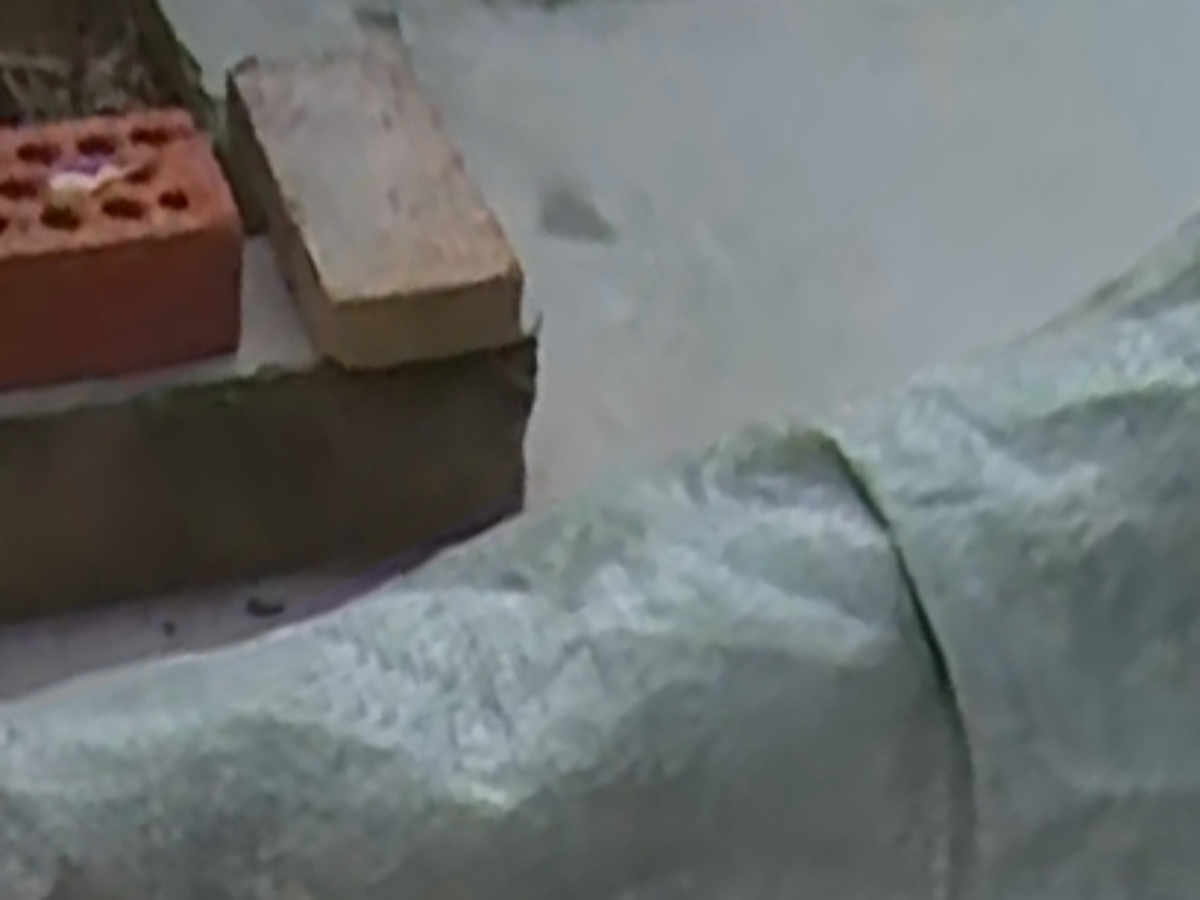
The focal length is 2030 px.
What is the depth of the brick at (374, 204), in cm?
111.7
